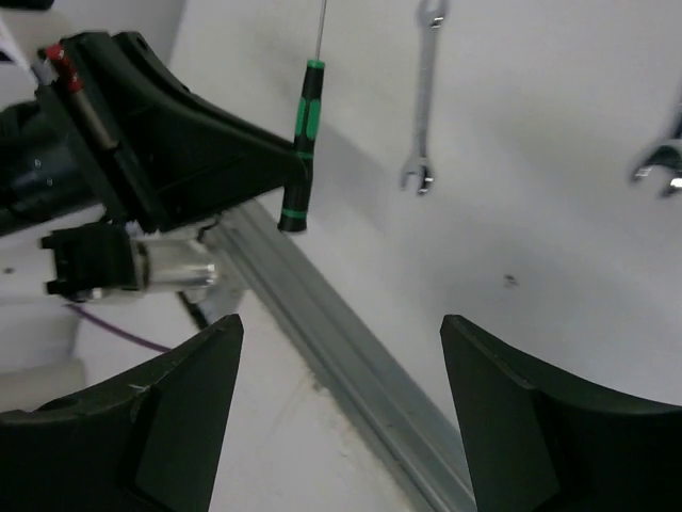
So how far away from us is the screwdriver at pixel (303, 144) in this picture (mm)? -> approx. 229 mm
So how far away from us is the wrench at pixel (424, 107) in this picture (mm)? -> approx. 326 mm
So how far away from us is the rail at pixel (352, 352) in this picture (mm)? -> approx. 387 mm
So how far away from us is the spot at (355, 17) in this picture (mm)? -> approx. 370 mm
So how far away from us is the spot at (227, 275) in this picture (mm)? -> approx. 505 mm
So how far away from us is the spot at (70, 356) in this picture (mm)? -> approx. 964 mm
